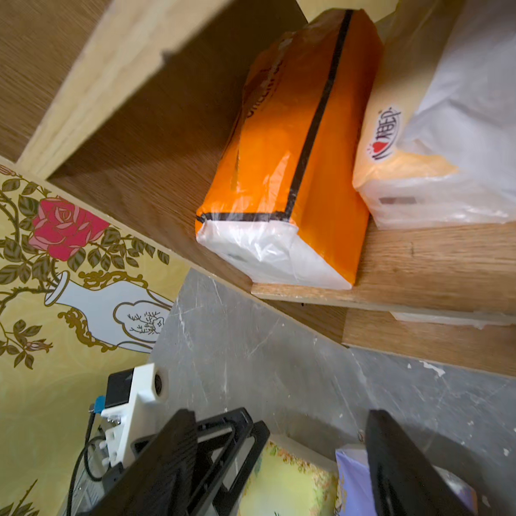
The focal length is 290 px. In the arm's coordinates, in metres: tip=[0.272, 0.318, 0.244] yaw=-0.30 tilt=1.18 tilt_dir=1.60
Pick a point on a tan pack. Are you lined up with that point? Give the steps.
Tan pack: at (404, 169)
Spot straight below the gripper: (446, 458)
Error right in the image ≈ 0.058 m (measured in the arm's xy plane; from this camera angle, the point appears left of the landing spot)
Error up in the image ≈ 0.091 m
Image right, in the arm's axes = (cos(yaw), sin(yaw)) = (cos(-0.30), sin(-0.30)) = (0.955, -0.296)
Image up, in the arm's axes = (-sin(yaw), cos(yaw)) = (0.296, 0.955)
Move = error right × image right + error up × image up = 0.058 × (0.955, -0.296) + 0.091 × (0.296, 0.955) = (0.082, 0.070) m
Target = tip + move = (0.272, 0.318) + (0.082, 0.070) = (0.354, 0.388) m
Distance to move = √(0.082² + 0.070²) = 0.108 m
Lined up (within 0.02 m)? 0.108 ≥ 0.02, so no
